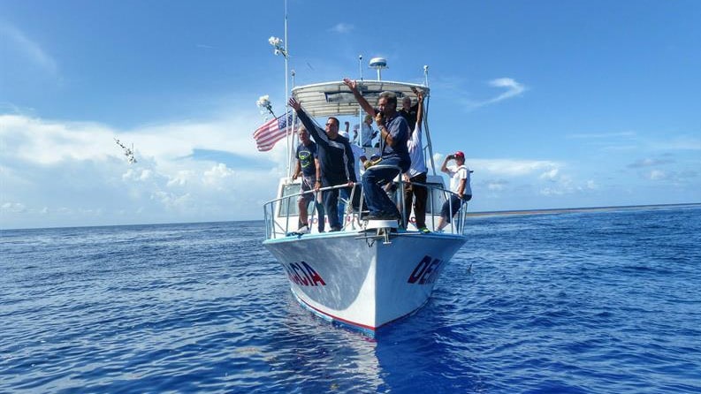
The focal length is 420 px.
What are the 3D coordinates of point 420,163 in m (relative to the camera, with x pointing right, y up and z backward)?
(1.42, 0.67, -8.49)

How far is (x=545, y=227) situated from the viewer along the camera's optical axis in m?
53.2

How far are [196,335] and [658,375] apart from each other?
8.80 m

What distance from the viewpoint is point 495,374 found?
262 inches

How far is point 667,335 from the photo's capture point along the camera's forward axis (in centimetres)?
850

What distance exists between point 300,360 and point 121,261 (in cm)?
2450

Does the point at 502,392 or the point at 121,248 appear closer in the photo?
the point at 502,392

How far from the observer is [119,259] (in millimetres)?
29359

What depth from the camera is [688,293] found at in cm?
1227

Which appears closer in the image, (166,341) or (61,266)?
(166,341)

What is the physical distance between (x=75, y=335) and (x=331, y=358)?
6671 millimetres

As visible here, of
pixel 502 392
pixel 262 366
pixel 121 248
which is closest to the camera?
pixel 502 392

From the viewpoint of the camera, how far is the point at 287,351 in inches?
316

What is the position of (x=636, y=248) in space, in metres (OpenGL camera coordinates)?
(16.50, -2.99, -24.20)

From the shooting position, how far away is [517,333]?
347 inches

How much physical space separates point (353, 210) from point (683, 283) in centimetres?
1289

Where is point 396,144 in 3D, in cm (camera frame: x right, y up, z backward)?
(75, 85, -680)

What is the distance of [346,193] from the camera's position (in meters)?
8.64

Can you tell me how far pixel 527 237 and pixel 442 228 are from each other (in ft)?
104

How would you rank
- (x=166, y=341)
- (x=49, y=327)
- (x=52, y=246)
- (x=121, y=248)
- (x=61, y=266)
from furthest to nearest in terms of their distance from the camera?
1. (x=52, y=246)
2. (x=121, y=248)
3. (x=61, y=266)
4. (x=49, y=327)
5. (x=166, y=341)

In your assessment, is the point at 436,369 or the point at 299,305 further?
the point at 299,305

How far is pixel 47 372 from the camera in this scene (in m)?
7.58

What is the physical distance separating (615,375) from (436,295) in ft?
22.1
